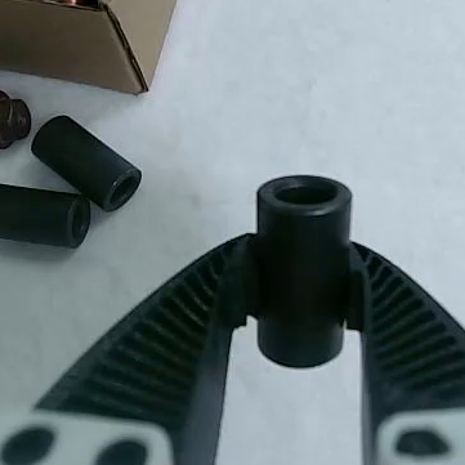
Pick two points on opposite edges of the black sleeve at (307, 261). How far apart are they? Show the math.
Real span ≈ 4.2 cm
Edge pixels: (307, 175), (307, 367)
Apparent span = 367 - 175 = 192 px
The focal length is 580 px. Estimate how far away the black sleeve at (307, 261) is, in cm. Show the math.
Distance from the camera = focal length × real span / apparent span = 580 × 4.2 / 192 = 12.7 cm
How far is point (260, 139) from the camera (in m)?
0.216
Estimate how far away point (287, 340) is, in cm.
12.5
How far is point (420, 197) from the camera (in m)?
0.210
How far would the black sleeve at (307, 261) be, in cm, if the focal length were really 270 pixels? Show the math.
Distance from the camera = focal length × real span / apparent span = 270 × 4.2 / 192 = 5.9 cm
